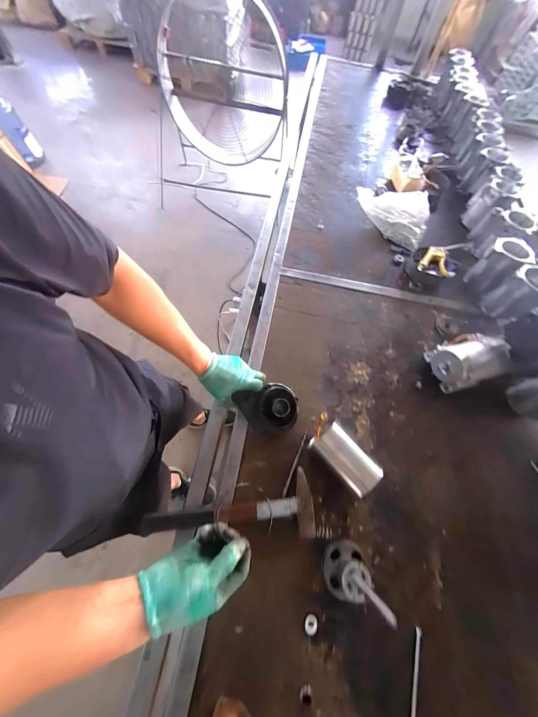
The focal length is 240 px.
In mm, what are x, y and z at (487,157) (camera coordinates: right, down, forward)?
(832, -766, 902)

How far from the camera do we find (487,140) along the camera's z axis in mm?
938

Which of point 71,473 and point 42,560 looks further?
point 42,560

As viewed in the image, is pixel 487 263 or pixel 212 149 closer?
pixel 487 263

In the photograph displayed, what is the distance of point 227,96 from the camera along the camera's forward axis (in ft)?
4.93

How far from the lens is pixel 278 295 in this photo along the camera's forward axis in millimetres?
728

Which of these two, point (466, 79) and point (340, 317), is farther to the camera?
point (466, 79)

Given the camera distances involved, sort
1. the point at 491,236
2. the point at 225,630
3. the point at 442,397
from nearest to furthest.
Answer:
the point at 225,630 < the point at 442,397 < the point at 491,236

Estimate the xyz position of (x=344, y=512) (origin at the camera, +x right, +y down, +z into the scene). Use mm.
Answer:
(165, 340, 521)

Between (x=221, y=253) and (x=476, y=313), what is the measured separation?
163.6 cm

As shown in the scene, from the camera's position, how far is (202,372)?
1.598 feet

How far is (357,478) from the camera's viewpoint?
0.47 meters

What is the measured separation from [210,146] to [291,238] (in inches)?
63.03

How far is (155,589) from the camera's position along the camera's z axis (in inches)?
11.60

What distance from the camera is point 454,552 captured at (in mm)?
498

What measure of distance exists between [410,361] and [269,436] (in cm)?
45.1

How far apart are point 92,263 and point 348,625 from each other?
2.447 feet

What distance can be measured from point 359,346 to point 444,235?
702mm

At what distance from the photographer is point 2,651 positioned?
0.766ft

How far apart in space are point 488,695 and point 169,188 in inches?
106.98

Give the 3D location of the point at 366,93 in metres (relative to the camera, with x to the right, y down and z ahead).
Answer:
(0.540, -1.463, 1.308)

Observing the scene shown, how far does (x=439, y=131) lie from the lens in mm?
1212

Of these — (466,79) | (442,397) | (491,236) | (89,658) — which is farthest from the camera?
(466,79)
